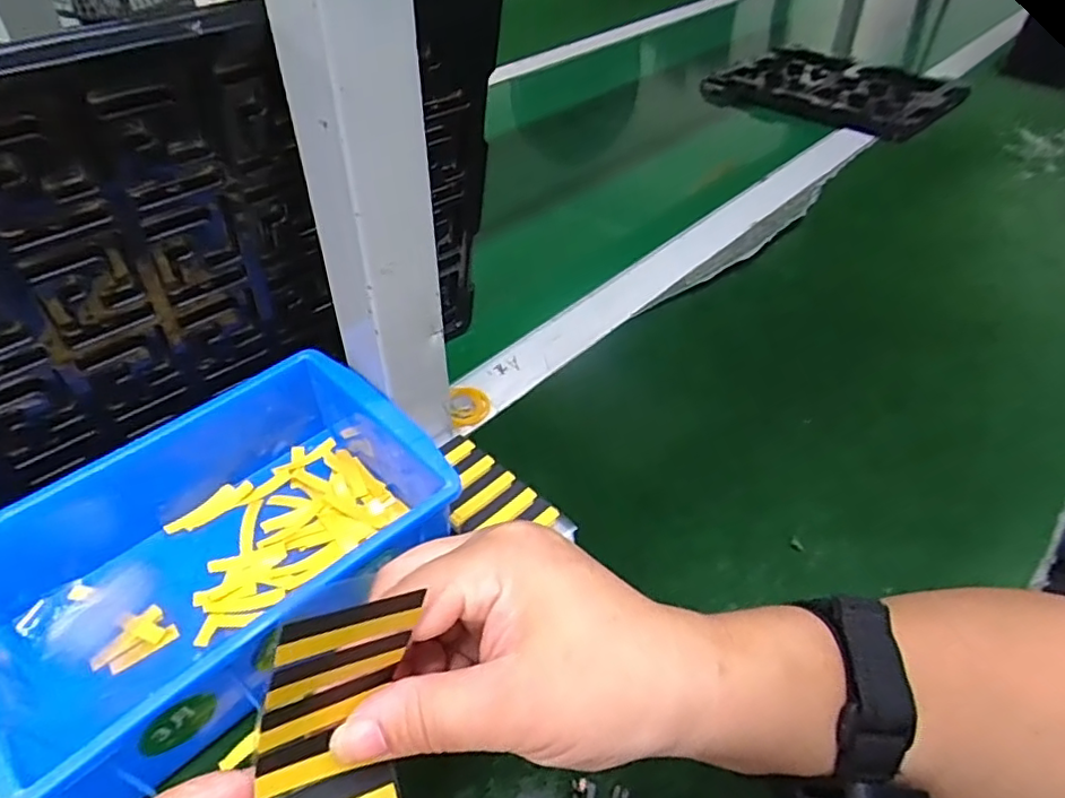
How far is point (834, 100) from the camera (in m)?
0.812
